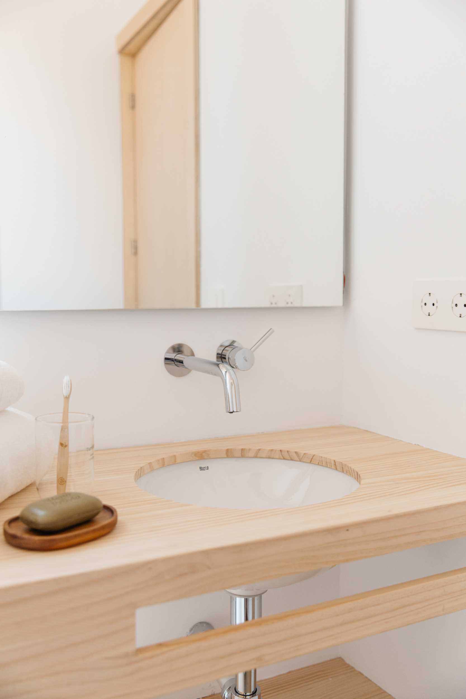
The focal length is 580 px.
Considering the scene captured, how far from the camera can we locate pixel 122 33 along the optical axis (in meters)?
1.01

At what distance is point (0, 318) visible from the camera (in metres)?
0.97

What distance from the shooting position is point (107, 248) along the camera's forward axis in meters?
1.01

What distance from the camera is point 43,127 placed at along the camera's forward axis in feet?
3.12

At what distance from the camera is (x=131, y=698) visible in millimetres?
588

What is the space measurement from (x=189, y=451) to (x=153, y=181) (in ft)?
1.60

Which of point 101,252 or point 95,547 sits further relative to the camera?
point 101,252

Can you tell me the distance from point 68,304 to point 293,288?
47 centimetres

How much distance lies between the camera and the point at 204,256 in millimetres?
1115

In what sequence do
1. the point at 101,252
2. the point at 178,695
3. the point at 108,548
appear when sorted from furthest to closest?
the point at 178,695 > the point at 101,252 > the point at 108,548

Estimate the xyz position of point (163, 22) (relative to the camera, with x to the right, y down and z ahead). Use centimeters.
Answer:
(-13, -59, 105)

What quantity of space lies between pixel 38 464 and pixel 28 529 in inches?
4.6

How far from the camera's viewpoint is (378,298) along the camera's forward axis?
119 centimetres

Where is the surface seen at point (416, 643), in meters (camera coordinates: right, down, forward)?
(0.35, 0.56, 1.11)

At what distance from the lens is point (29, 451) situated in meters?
0.77

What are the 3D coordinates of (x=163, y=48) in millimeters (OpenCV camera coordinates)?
(-126, -543, 1044)

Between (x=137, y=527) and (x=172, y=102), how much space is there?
2.51ft

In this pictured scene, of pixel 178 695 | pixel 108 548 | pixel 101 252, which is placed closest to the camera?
pixel 108 548

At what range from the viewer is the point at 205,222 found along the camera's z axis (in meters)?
1.11

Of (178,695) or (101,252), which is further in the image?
(178,695)

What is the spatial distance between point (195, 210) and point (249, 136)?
203 mm

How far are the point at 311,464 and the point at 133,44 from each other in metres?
0.80
